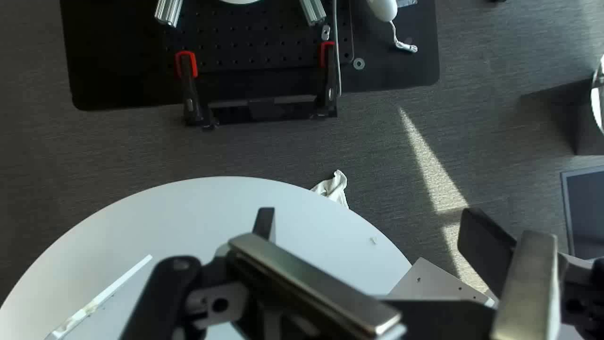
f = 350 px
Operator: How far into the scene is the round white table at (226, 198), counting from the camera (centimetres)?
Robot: ~73.0 cm.
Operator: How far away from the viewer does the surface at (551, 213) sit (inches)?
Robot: ~68.1 in.
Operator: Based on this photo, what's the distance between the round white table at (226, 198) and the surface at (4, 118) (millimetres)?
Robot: ~1340 mm.
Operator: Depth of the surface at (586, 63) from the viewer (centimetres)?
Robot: ~171.5 cm.
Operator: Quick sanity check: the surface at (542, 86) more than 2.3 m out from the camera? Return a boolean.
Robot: False
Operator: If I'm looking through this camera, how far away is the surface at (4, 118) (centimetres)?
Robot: ~145.2 cm.
